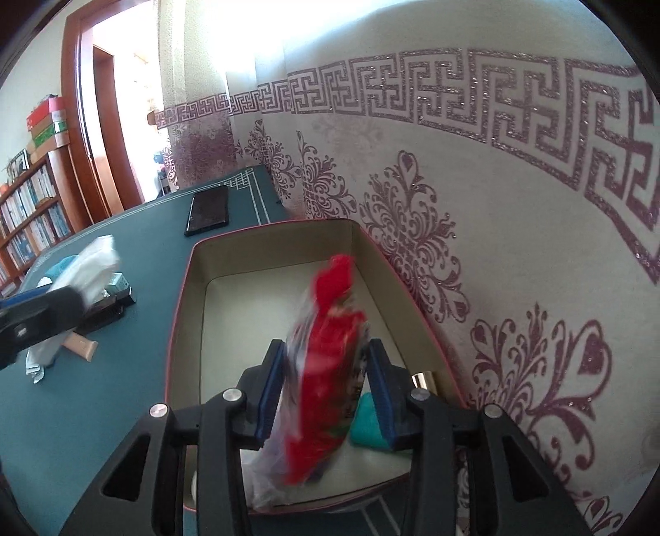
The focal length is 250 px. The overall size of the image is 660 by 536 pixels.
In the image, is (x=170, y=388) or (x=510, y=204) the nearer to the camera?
(x=510, y=204)

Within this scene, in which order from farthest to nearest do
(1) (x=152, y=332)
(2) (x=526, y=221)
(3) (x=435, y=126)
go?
(1) (x=152, y=332), (3) (x=435, y=126), (2) (x=526, y=221)

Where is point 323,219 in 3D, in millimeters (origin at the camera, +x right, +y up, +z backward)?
(-2, 66, -269)

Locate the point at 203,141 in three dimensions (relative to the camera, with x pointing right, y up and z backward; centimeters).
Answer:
(-28.6, 33.1, -49.2)

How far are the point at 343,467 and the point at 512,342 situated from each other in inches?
5.38

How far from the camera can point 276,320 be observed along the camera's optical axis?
0.242 meters

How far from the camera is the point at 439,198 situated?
0.433 ft

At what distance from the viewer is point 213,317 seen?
24.2 cm

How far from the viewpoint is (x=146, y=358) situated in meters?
0.210

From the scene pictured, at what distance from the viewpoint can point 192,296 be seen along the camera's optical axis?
0.216 m

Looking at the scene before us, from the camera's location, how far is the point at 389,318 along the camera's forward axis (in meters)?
0.225

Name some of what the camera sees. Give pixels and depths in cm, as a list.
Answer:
- patterned wall (494, 231): 10.1 cm
- red snack packet (326, 363): 9.6 cm
- box (181, 313): 18.3 cm

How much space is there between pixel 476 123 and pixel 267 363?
5.52 inches

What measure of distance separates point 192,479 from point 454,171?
0.765 ft

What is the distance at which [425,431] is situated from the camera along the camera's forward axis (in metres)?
0.060

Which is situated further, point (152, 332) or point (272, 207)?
point (272, 207)

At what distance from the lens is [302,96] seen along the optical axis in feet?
0.672

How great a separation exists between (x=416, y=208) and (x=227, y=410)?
0.154 m
